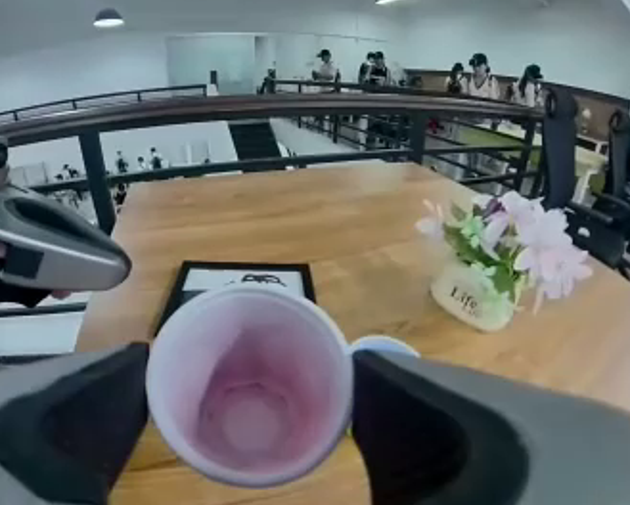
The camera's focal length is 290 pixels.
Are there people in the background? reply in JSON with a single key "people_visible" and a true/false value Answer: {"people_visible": true}
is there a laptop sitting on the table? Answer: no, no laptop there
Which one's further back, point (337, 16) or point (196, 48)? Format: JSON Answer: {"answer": "point (337, 16)"}
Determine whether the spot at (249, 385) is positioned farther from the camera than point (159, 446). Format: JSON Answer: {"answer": false}
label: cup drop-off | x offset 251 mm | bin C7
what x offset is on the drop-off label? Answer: 251 mm
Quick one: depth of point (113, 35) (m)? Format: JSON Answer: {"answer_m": 3.32}
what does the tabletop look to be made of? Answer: wood, or a wood-look surface
